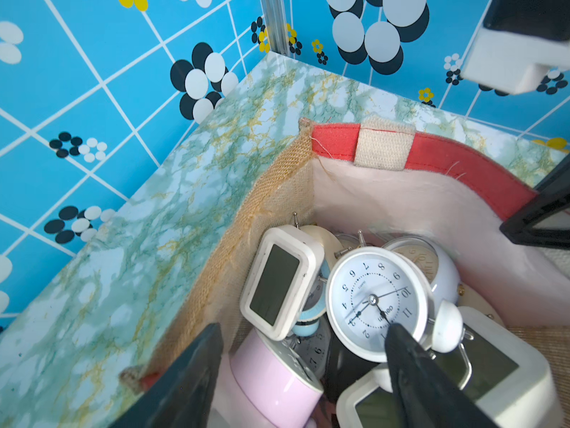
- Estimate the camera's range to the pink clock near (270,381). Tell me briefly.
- Depth: 207 mm.
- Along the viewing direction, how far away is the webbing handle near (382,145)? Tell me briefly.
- About 174 mm from the camera.
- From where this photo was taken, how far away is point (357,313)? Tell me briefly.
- Point (357,313) sits about 198 mm away.
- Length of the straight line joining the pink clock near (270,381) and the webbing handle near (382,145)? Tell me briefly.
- Roughly 200 mm.
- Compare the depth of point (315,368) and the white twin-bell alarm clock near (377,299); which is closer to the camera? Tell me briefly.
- I'd say the white twin-bell alarm clock near (377,299).
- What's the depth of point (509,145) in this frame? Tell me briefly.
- It's 403 mm away.
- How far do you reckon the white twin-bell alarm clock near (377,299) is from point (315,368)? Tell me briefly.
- About 107 mm apart.
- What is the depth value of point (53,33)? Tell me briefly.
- 311 mm, roughly.
